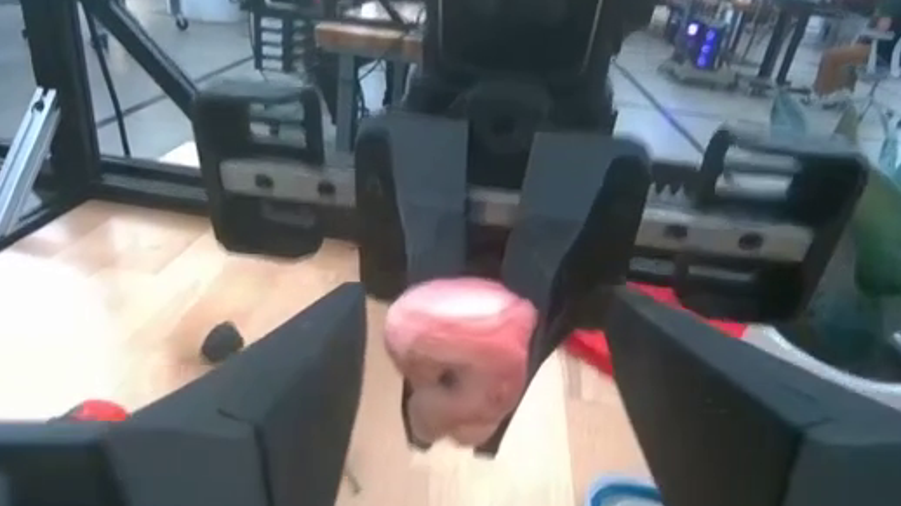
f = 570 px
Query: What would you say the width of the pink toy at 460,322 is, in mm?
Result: Looks like 23 mm.
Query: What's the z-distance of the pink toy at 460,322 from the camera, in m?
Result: Roughly 0.091 m.
